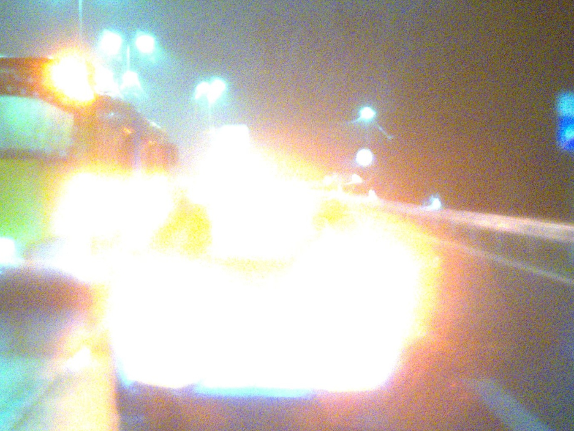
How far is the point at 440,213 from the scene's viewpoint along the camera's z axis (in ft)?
149

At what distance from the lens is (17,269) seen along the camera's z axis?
1790 cm

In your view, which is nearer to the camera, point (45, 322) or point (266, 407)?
point (266, 407)

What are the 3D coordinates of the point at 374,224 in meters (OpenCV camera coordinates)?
(0.52, 0.06, 8.60)

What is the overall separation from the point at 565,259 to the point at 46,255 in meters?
13.2

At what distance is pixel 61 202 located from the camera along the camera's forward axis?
17942mm

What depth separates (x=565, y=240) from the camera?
2783 cm

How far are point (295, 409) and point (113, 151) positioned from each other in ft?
33.7

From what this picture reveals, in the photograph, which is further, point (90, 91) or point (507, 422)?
point (90, 91)

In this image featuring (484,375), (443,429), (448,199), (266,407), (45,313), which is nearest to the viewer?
(266,407)

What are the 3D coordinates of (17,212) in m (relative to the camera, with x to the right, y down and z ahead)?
(-3.34, -0.04, 17.92)

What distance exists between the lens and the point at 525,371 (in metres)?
12.3

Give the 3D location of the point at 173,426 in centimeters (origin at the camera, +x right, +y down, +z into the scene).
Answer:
(-64, 119, 820)

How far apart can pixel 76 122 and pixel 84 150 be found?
0.37 meters

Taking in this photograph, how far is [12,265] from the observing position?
1793 centimetres

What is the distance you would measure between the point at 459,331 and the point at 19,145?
6052 mm

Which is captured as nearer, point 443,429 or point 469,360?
point 443,429

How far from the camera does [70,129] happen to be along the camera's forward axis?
1793 centimetres

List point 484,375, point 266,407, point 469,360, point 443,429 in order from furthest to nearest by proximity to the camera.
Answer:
point 469,360 → point 484,375 → point 443,429 → point 266,407

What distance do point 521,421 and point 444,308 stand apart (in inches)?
355

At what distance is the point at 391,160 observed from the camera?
75.5m

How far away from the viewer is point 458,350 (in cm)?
1386

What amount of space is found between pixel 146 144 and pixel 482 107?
6.89m
